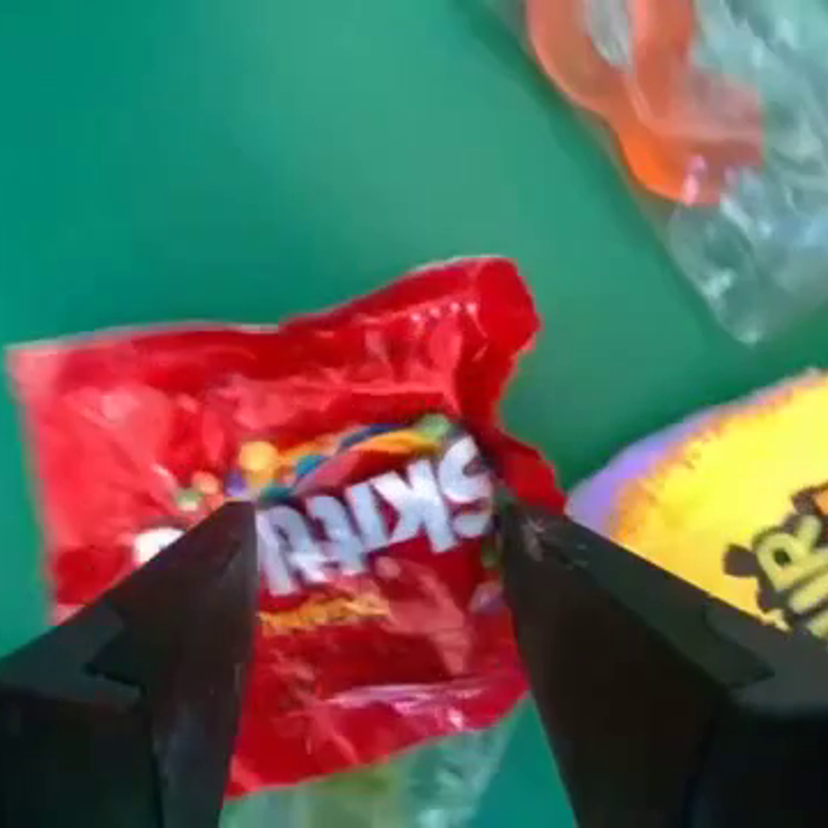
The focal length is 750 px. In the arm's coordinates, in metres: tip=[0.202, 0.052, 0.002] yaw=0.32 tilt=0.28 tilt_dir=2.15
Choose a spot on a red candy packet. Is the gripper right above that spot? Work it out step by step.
Red candy packet: pixel (295, 530)
Spot straight below the gripper: (386, 537)
Offset right in the image ≈ -0.013 m
Offset up in the image ≈ 0.002 m
Image right, in the arm's axes = (cos(yaw), sin(yaw)) = (cos(0.32), sin(0.32)) = (0.949, 0.315)
Image up, in the arm's axes = (-sin(yaw), cos(yaw)) = (-0.315, 0.949)
Move = offset right × image right + offset up × image up = -0.013 × (0.949, 0.315) + 0.002 × (-0.315, 0.949) = (-0.013, -0.002) m
New position = tip + move = (0.202, 0.052) + (-0.013, -0.002) = (0.189, 0.050) m
Length of the move = √((-0.013)² + (-0.002)²) = 0.013 m
Lined up (within 0.02 m)? 0.013 < 0.02, so yes
